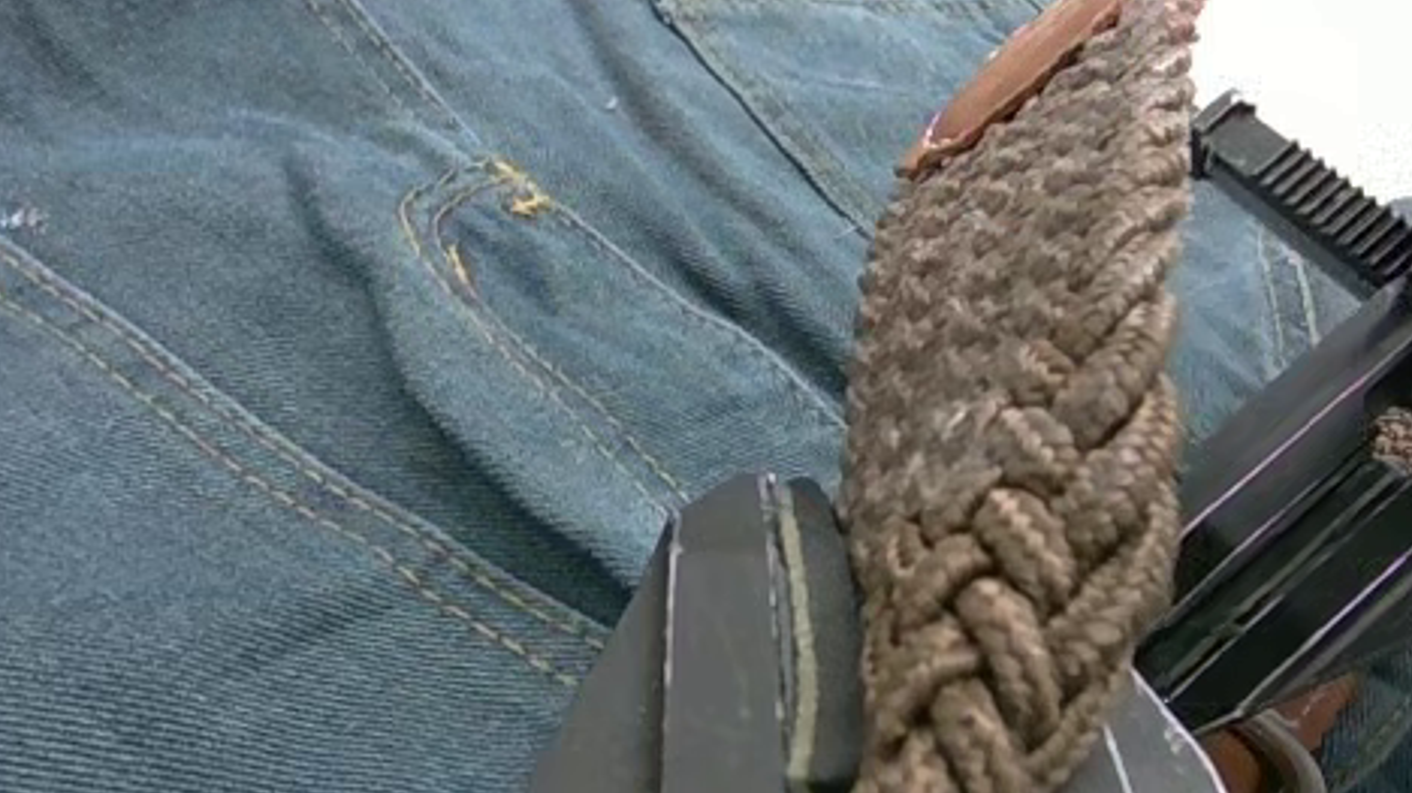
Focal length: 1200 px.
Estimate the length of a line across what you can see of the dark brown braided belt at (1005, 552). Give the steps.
Actual size: about 1.9 cm
Edges: (845, 537), (1172, 568)
Apparent size = sqrt((1172 - 845)^2 + (568 - 537)^2) = 328 px
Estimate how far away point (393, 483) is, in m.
0.192
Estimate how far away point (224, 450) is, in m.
0.190
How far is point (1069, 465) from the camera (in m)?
0.063
